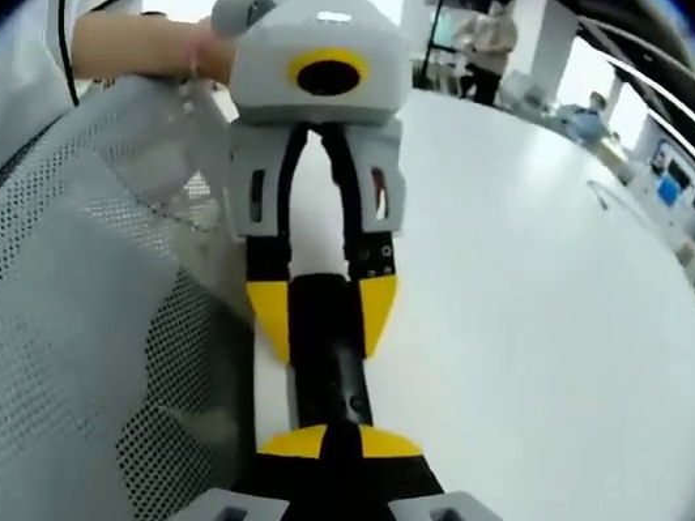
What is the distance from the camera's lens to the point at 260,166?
4.95 inches

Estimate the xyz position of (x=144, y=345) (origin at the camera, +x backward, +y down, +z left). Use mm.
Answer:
(-134, 50, 129)

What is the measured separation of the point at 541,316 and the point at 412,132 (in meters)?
0.33

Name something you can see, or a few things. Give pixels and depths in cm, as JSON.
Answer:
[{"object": "remote", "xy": [331, 349], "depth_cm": 14.0}]

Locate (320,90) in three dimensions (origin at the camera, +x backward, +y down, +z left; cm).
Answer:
(-9.4, -6.7, 1.0)

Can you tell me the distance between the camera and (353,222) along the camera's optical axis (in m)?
0.14

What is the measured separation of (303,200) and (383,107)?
15.1 centimetres

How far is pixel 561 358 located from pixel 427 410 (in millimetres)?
128

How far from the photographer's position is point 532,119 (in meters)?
1.88

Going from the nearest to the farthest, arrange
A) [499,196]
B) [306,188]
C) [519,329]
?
[519,329] < [306,188] < [499,196]

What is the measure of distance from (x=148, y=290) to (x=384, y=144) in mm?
174

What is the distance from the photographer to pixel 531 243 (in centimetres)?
24.7

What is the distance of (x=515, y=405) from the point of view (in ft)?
0.45

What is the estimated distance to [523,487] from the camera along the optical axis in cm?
9.8

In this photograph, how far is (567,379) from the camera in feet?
0.49

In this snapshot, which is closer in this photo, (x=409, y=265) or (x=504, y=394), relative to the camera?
(x=504, y=394)

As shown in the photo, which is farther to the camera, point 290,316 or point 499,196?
point 499,196

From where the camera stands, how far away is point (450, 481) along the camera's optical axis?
0.350ft
